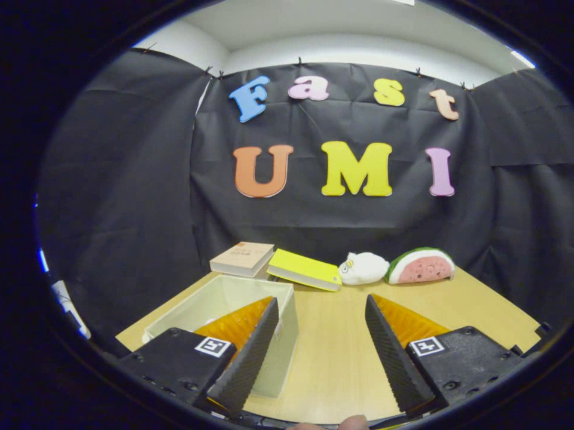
(1) Estimate the camera's range to the spot at [325, 327]. (in meters)
Solution: 0.405 meters
(2) Point to a yellow book, then give the depth in meters.
Solution: [305, 270], 0.645 meters
(3) what is distance of the watermelon-slice plush to the camera
(in meters)
Solution: 0.551 meters
(4) How far does the white plush toy lie from the point of view of this shot? (in meters)
Solution: 0.615 meters
